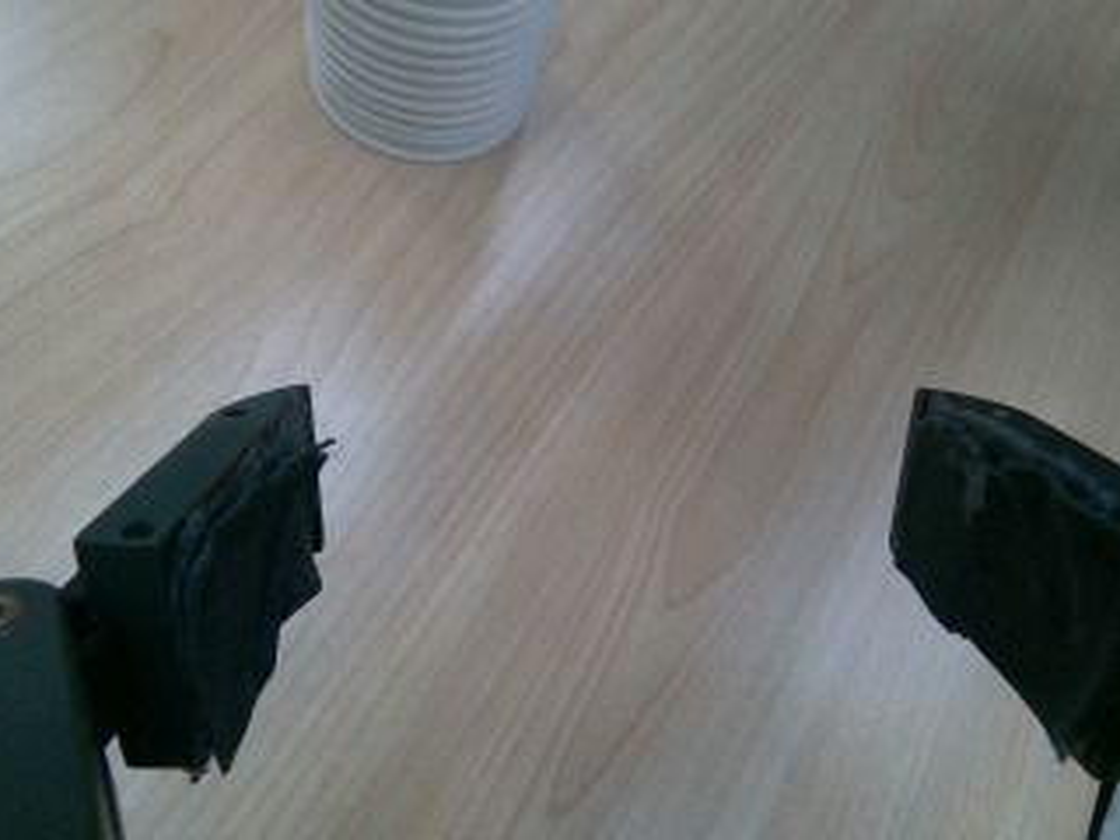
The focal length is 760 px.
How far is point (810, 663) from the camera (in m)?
0.202
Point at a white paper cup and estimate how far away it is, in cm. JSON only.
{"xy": [425, 64], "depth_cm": 20.1}
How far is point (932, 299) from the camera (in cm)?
25.6
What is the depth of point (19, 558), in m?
0.174
